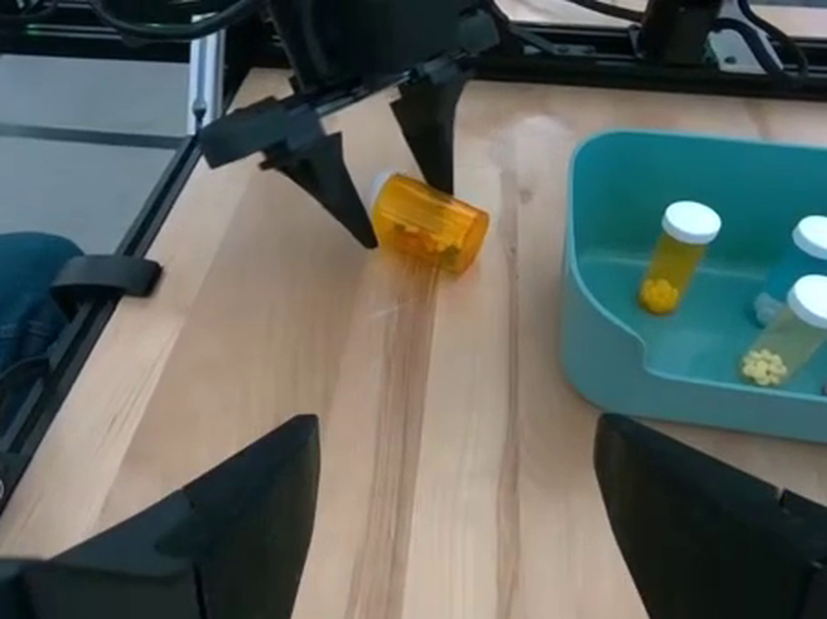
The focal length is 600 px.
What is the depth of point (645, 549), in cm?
8.8
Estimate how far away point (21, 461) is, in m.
0.281
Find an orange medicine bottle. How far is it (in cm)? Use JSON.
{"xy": [430, 227], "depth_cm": 34.7}
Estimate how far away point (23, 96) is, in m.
2.087
